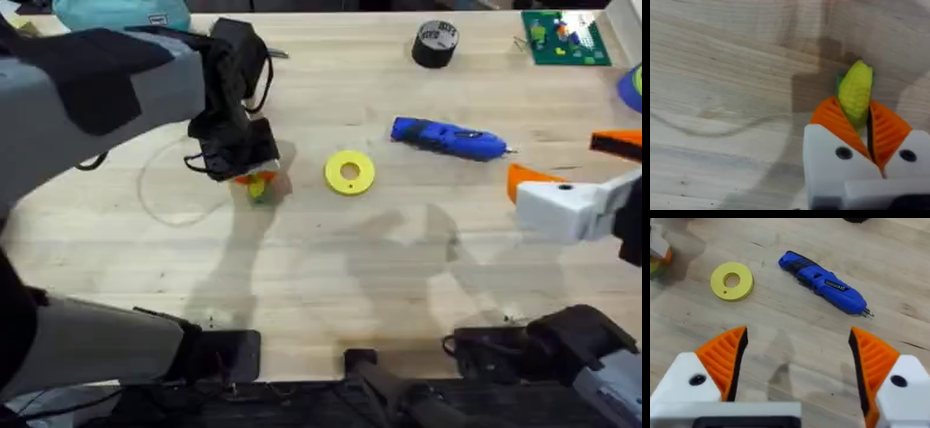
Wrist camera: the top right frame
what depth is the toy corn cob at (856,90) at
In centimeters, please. The camera is 17.2cm from the toy corn cob at (856,90).
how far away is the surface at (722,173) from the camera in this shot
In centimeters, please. It's roughly 23.8cm from the lens.
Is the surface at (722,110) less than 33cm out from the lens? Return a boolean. True
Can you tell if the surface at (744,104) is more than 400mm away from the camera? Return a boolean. False
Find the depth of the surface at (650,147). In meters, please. Roughly 0.220m from the viewpoint.
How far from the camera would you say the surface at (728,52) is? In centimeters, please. 18.0cm from the camera.
